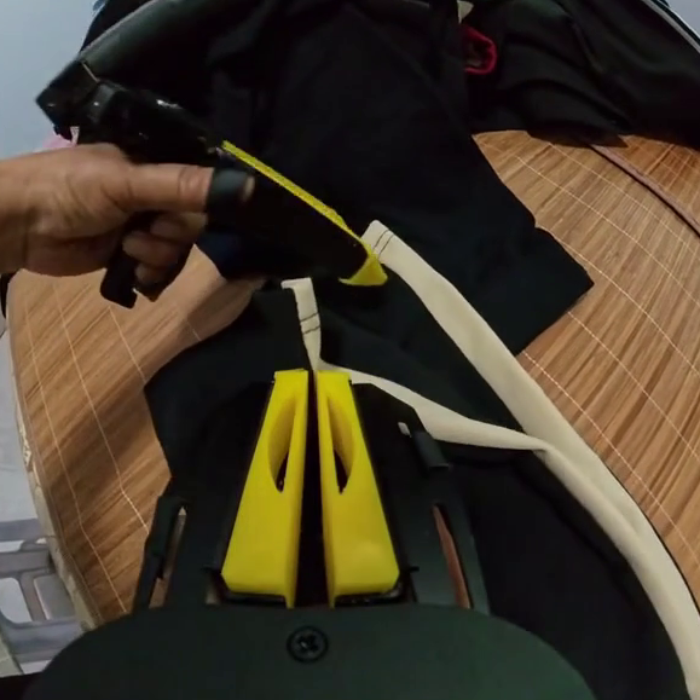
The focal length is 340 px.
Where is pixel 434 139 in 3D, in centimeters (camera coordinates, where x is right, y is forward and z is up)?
(7.5, 25.8, 18.0)

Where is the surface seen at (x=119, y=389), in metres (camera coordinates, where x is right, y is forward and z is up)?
(-0.224, 0.278, -0.034)

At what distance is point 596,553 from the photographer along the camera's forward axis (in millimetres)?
165

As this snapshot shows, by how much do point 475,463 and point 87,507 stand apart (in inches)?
13.31

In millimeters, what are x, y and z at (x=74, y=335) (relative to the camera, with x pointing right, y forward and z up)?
(-330, 321, 27)

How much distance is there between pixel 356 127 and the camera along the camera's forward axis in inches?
10.15

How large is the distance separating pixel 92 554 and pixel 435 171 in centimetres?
46.3

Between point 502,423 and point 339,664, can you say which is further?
point 502,423

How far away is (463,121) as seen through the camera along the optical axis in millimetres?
260

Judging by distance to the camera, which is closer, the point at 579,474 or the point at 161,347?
the point at 579,474

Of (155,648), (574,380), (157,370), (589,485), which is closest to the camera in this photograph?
(155,648)

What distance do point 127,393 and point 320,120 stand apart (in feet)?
1.004

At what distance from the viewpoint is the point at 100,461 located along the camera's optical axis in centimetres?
25.0

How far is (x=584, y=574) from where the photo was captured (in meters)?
0.161

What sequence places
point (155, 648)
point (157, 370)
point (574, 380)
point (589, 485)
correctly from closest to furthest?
point (155, 648)
point (589, 485)
point (574, 380)
point (157, 370)

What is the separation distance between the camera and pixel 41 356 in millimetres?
321

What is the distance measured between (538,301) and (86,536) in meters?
0.446

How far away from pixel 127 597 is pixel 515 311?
0.396 metres

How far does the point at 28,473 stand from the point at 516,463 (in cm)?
48.6

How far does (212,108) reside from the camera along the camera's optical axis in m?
0.267

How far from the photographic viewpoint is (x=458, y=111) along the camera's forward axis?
25.5cm

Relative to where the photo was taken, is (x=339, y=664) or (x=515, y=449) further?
(x=515, y=449)

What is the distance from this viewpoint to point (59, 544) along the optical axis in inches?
8.61
